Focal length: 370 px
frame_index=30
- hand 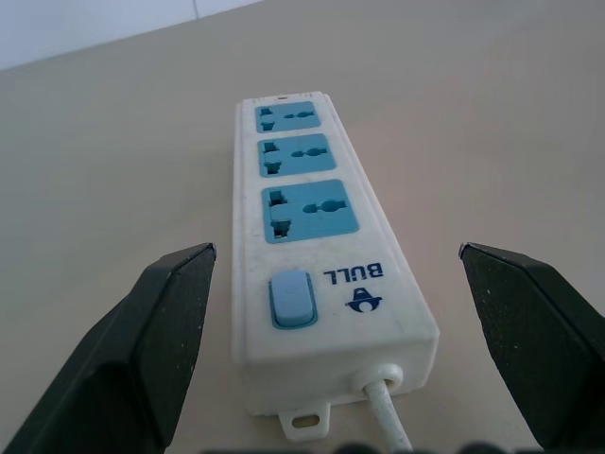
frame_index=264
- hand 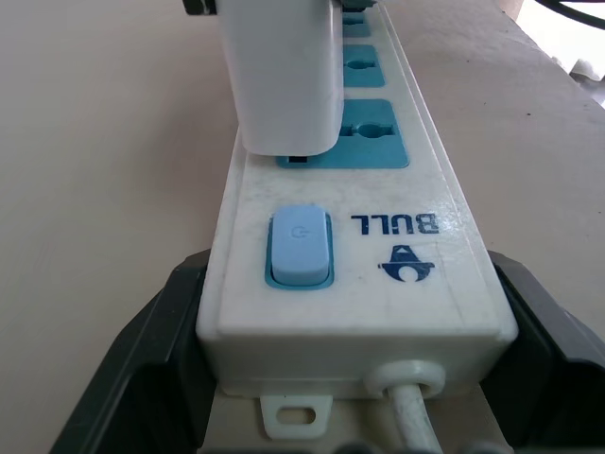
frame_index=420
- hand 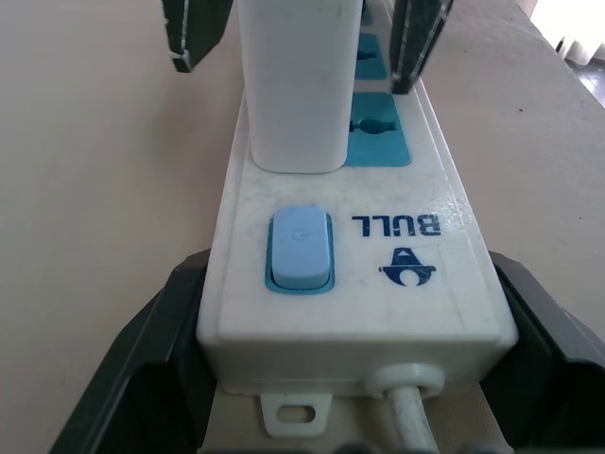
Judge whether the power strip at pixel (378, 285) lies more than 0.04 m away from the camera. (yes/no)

Yes.

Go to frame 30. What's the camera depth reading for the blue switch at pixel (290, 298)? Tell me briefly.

About 0.100 m.

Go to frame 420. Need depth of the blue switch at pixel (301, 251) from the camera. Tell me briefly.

0.073 m.

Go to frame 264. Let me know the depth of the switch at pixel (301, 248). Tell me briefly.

0.073 m or so.

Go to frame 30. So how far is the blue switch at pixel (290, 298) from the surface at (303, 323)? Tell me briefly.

~0.008 m

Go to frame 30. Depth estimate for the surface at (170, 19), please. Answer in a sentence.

The surface at (170, 19) sits about 0.431 m away.

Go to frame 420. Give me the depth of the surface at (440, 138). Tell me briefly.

About 0.101 m.

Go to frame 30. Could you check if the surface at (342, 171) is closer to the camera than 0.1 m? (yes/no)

No.

